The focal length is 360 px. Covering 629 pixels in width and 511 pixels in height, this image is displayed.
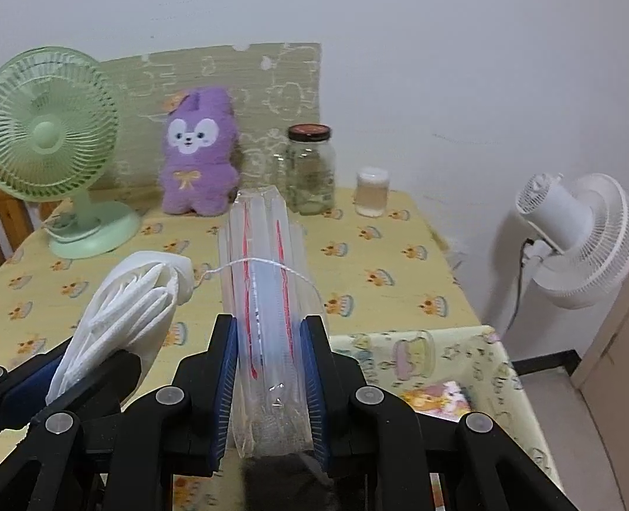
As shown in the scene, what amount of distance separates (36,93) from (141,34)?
0.288 metres

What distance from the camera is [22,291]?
395mm

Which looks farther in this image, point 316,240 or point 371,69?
point 371,69

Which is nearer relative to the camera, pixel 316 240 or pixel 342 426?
pixel 342 426

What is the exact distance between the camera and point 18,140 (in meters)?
0.319

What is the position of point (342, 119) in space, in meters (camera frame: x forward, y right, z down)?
(0.633, 0.056, -0.248)

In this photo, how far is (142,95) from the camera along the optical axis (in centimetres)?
57.3

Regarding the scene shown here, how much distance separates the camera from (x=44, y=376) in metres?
0.093

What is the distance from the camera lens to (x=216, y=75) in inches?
22.46

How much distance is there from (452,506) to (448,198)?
0.738m

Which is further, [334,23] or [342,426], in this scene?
[334,23]

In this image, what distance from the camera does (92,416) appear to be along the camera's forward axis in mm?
88

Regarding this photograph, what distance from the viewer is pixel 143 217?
589mm

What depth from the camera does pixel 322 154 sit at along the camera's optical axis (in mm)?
554

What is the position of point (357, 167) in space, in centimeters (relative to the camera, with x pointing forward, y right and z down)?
(68.6, 8.6, -16.8)

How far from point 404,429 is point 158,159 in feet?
2.289

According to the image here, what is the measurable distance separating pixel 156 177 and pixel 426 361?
0.620 metres

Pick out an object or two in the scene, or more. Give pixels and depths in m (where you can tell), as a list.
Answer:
- patterned fabric box (446, 350): 0.251 m
- purple plush rabbit (200, 154): 0.550 m
- cloth (136, 303): 0.112 m
- thin white string (257, 259)
- white fan (575, 233): 0.562 m
